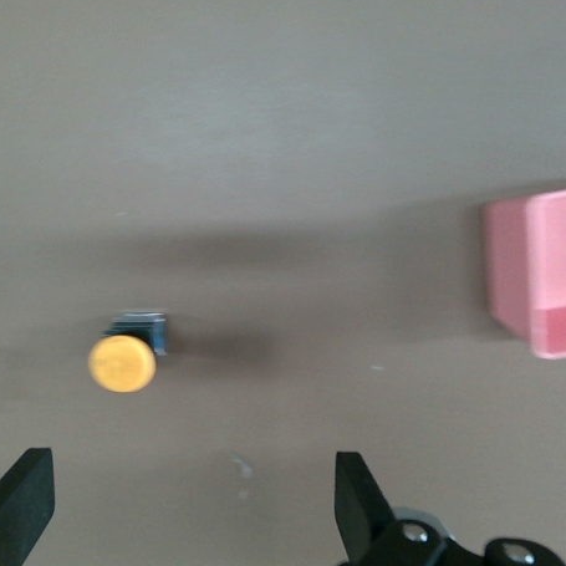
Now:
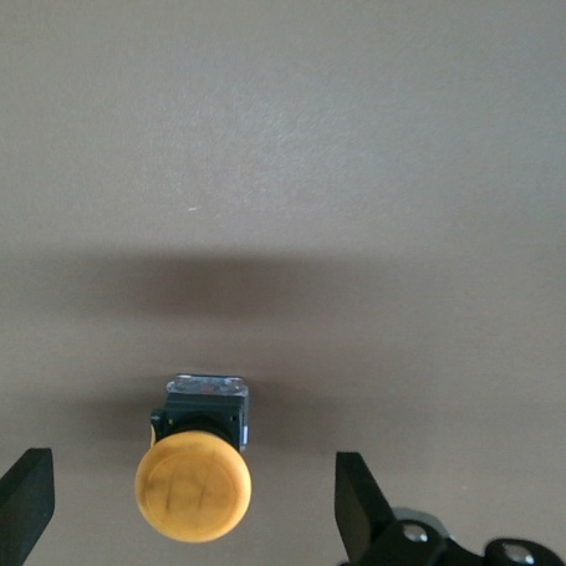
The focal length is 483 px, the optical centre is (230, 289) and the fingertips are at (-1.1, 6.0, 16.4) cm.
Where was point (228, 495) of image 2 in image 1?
[137, 365]
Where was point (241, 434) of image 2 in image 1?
[156, 342]
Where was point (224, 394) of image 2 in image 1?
[147, 321]
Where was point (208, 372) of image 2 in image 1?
[144, 310]
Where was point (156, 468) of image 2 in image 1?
[99, 353]
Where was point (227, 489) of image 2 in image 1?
[136, 362]
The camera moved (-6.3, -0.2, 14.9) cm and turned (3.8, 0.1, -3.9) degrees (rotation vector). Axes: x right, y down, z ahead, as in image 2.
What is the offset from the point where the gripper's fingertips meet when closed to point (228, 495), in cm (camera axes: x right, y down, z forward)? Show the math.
Match in image 1: (137, 365)
Lens distortion: small
Corrected for the turn = (137, 365) rotated by (-3.8, -0.1, 3.9) degrees = (129, 392)
Disparity in y = 392 − 495 = -103 px
Pixels from centre = 392 − 289 = 103 px
Depth = (focal length × move down − pixels from centre × move ahead) ÷ disparity = (483 × (-0.2) − 103 × 14.9) ÷ (-103) = (-96.6 − 1534.7) ÷ (-103) = -1631.3 ÷ (-103) = 15.8 cm
Right of the camera = (x − centre x) × depth ÷ focal length = (228 − 230) × 15.8 ÷ 483 = -0.1 cm
Down from the camera = (y − centre y) × depth ÷ focal length = (495 − 289) × 15.8 ÷ 483 = 6.7 cm
From the fingertips = (right, down, depth) − fingertips = (-0.1, 6.7, 15.8) − (-1.1, 6.0, 16.4) = (1.0, 0.7, -0.6) cm
If I closed now, would that point be between the fingertips? yes
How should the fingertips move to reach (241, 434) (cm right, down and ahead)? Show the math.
Match in image 1: (156, 342)
Lens distortion: small
Corrected for the turn = (156, 342) rotated by (-3.8, -0.1, 3.9) degrees = (150, 369)
Disparity in x = 150 − 241 = -91 px
Pixels from centre = 150 − 230 = -80 px
Depth = (focal length × move right − pixels from centre × move ahead) ÷ disparity = (483 × (-6.3) − (-80) × 14.9) ÷ (-91) = (-3042.9 − (-1192)) ÷ (-91) = -1850.9 ÷ (-91) = 20.3 cm
Right of the camera = (x − centre x) × depth ÷ focal length = (241 − 230) × 20.3 ÷ 483 = 0.5 cm
Down from the camera = (y − centre y) × depth ÷ focal length = (434 − 289) × 20.3 ÷ 483 = 6.1 cm
From the fingertips = (right, down, depth) − fingertips = (0.5, 6.1, 20.3) − (-1.1, 6.0, 16.4) = (1.6, 0.1, 3.9) cm
If I closed now, would that point be between the fingertips? no
